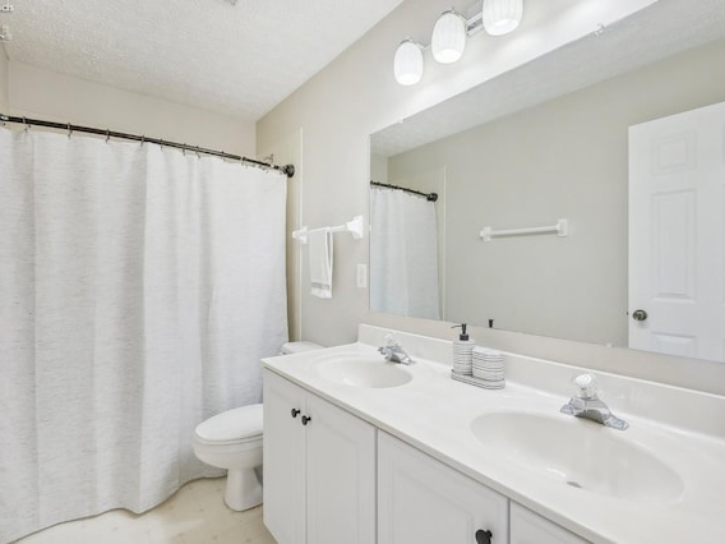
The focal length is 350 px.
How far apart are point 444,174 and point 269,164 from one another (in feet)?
4.42

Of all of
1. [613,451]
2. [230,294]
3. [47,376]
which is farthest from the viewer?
[230,294]

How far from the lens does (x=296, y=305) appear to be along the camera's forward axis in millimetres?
2276

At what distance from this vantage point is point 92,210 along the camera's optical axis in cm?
168

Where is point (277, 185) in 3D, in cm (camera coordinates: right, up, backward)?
(-54, 55, -225)

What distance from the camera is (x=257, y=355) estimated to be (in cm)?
214

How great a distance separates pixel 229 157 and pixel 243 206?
0.94ft

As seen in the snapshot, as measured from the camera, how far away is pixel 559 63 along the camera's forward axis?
3.45 feet

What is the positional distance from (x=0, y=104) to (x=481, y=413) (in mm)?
2547

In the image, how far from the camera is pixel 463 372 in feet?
3.79

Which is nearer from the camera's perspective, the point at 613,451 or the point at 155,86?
the point at 613,451

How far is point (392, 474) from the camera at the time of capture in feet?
2.75

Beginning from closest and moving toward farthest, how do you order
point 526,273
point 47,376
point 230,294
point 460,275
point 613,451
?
point 613,451, point 526,273, point 460,275, point 47,376, point 230,294

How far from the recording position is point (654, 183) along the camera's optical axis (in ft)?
2.84

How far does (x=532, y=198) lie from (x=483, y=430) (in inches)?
28.9

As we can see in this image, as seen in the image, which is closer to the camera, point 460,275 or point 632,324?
point 632,324

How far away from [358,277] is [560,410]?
1099 millimetres

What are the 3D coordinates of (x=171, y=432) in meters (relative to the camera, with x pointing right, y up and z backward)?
(-0.98, -0.82, -1.82)

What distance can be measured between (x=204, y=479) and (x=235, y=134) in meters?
2.32

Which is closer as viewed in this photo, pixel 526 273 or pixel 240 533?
pixel 526 273

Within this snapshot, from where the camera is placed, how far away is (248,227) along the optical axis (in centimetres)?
213

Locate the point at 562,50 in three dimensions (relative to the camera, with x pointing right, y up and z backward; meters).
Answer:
(0.61, 0.67, -1.04)

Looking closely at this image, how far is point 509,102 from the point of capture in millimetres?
1184
